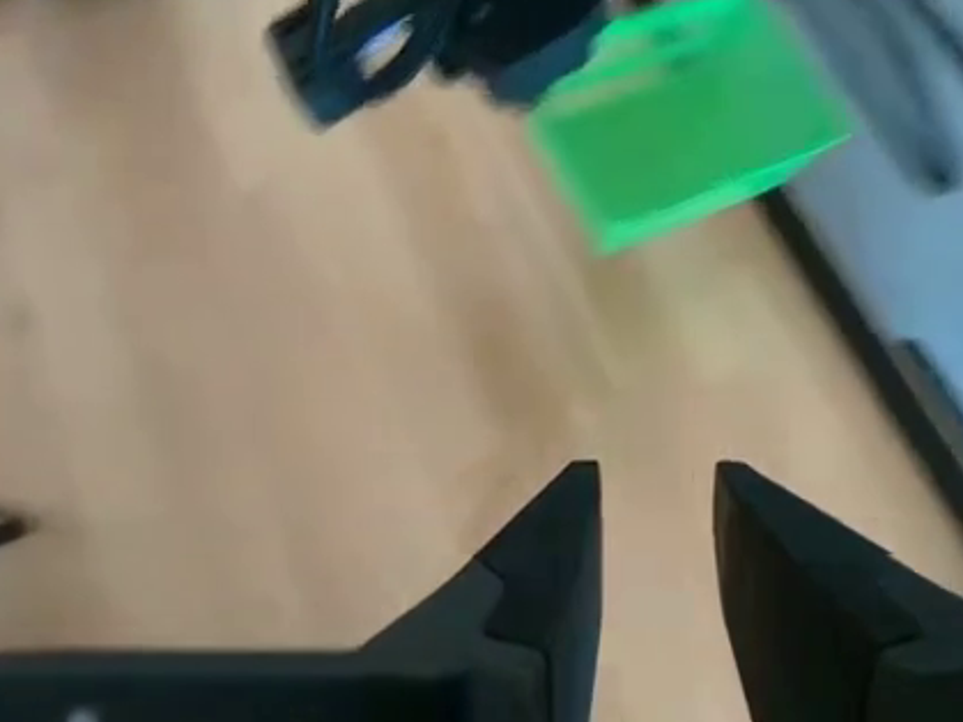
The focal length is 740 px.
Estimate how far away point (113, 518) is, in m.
0.424
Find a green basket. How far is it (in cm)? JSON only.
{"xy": [699, 111], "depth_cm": 48.6}
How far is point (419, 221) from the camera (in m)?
0.516
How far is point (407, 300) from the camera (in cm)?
49.4
